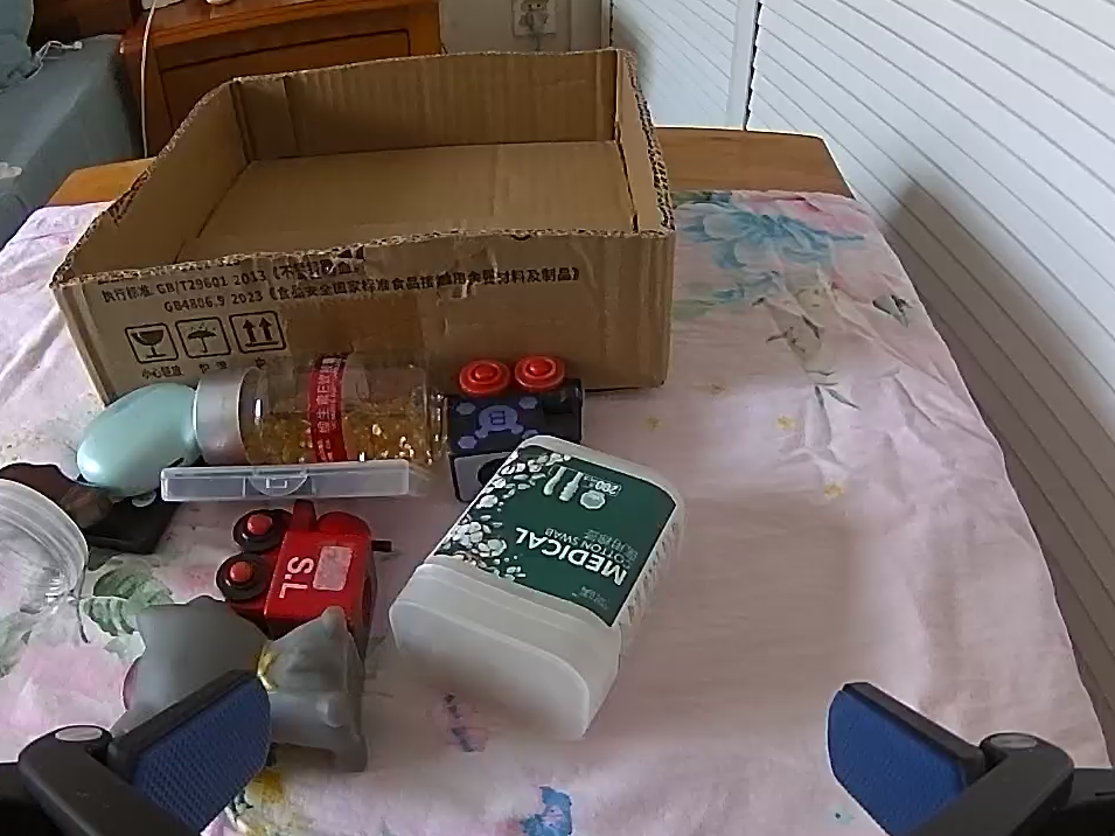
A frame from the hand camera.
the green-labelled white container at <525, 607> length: 3 in.
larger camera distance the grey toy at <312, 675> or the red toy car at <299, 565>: The red toy car.
